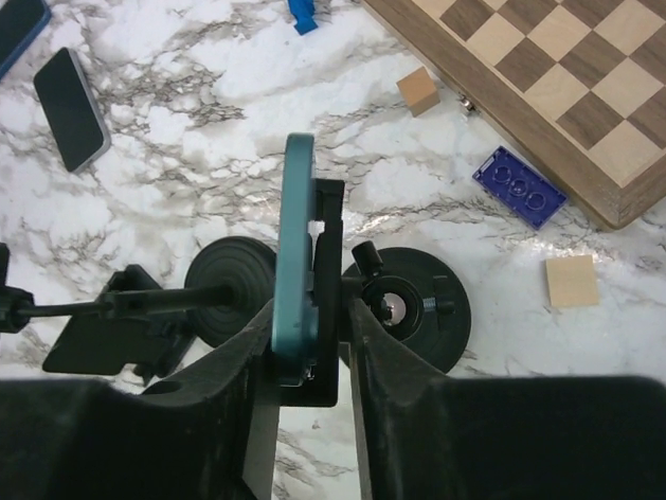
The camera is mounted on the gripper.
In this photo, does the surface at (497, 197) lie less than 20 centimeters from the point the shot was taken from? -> Nope.
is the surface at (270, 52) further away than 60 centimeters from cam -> Nope.
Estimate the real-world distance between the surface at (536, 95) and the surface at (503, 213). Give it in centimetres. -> Roughly 8.8 centimeters.
